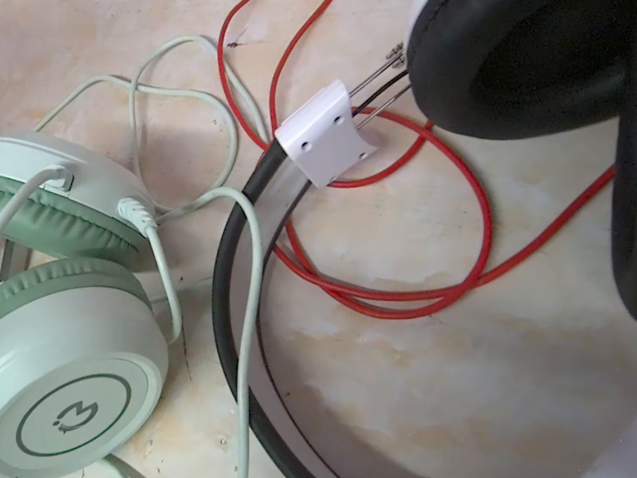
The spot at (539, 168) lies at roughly 10.0 inches from the camera.
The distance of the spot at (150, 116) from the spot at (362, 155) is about 6.4 inches.
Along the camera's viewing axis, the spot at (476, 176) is 10.2 inches out.
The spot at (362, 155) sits 10.0 inches from the camera.
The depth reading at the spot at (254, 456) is 9.0 inches.
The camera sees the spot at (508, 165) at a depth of 10.1 inches.
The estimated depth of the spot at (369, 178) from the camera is 10.5 inches.
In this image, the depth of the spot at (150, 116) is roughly 13.2 inches.
